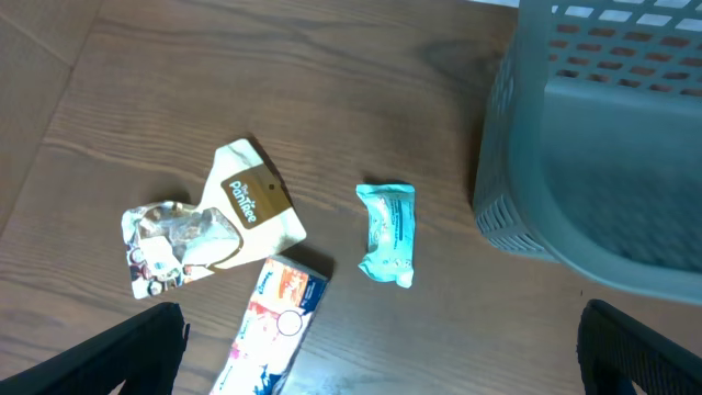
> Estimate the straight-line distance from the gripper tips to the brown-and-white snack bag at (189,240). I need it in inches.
15.9 in
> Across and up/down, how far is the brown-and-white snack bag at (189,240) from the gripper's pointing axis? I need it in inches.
left 8.1 in / down 6.7 in
